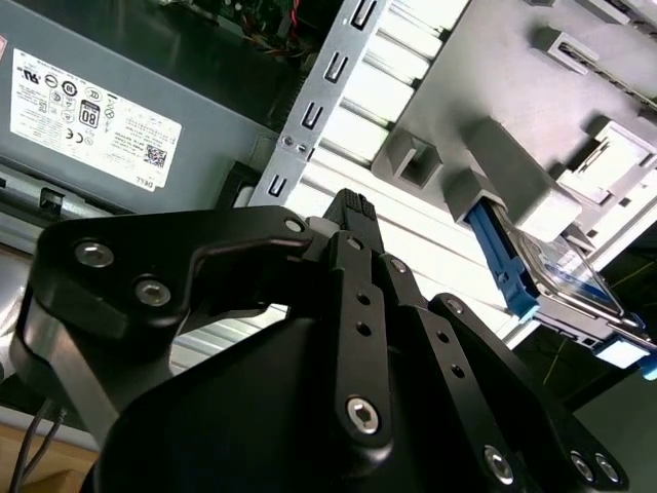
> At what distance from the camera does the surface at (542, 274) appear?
The surface at (542, 274) sits about 26.4 cm away.
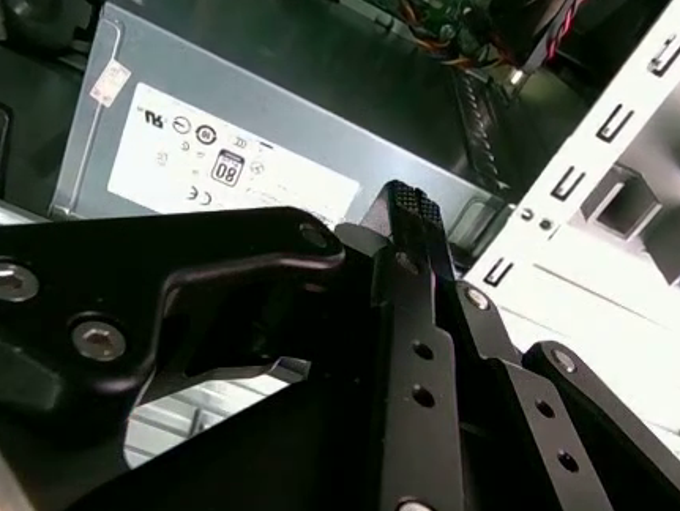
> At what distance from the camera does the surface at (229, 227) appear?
The surface at (229, 227) sits about 10.5 cm away.
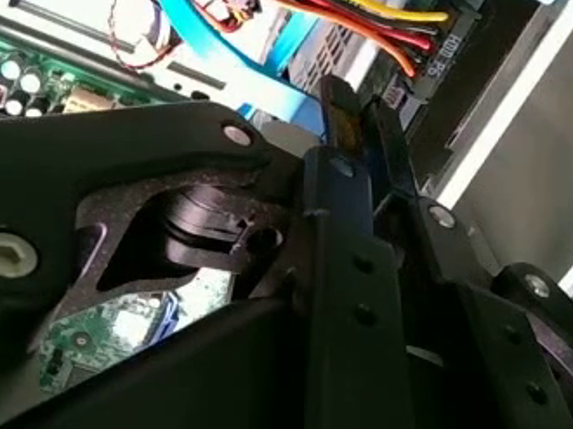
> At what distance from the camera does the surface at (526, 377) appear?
The surface at (526, 377) sits about 8.8 cm away.
